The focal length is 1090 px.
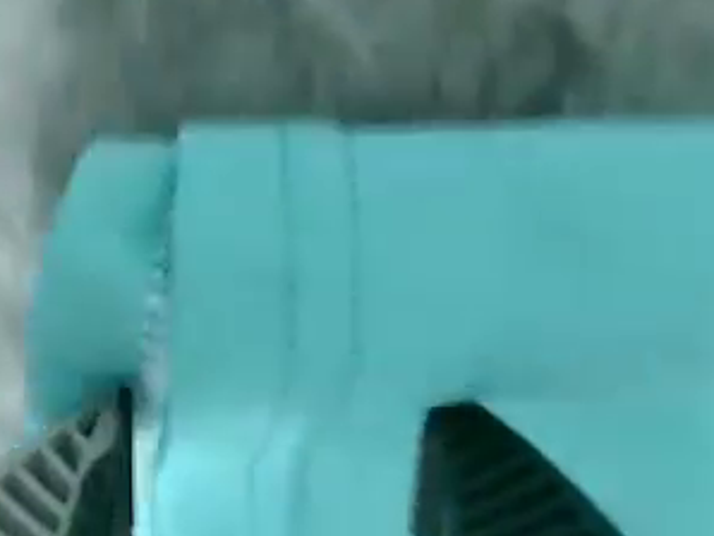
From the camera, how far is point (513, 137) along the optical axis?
13.1 centimetres

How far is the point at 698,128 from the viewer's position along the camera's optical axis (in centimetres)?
13.3

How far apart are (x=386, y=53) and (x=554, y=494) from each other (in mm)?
53

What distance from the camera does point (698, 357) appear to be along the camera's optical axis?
12.8cm

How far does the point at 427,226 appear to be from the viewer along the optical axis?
0.126 meters

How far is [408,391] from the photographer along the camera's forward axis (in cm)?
12.5

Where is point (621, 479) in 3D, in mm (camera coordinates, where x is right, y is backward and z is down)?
(31, -137, 25)

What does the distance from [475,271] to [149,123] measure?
42 mm

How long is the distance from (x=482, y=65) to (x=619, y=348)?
3.6 centimetres

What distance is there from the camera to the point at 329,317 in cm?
12.4

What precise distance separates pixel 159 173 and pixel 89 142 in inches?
0.44

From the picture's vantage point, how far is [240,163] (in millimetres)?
125

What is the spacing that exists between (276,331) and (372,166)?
2.3 cm

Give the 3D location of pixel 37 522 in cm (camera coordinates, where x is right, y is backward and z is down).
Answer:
(-3.0, -10.1, 2.4)

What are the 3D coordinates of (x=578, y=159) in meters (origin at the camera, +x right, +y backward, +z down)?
(0.025, -0.127, -0.012)

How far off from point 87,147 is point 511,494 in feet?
0.203

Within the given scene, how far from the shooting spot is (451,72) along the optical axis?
13.1 cm

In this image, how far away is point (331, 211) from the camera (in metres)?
0.126
